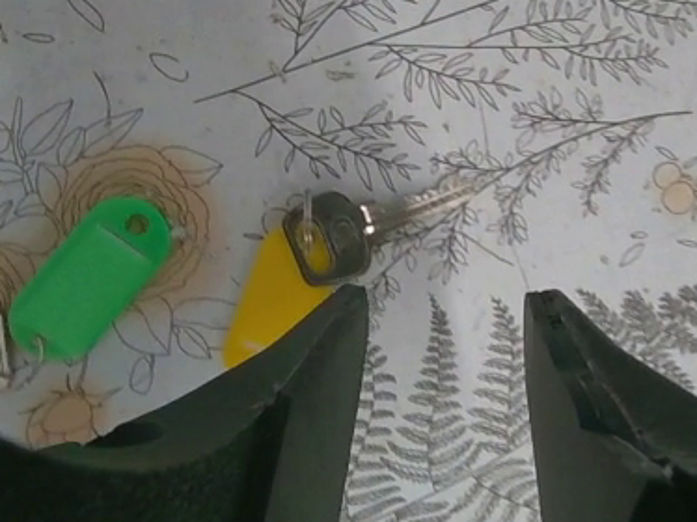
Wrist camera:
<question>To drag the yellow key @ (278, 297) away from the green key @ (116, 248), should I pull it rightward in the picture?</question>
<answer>yes</answer>
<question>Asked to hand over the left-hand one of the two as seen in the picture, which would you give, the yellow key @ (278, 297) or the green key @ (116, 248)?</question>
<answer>the green key</answer>
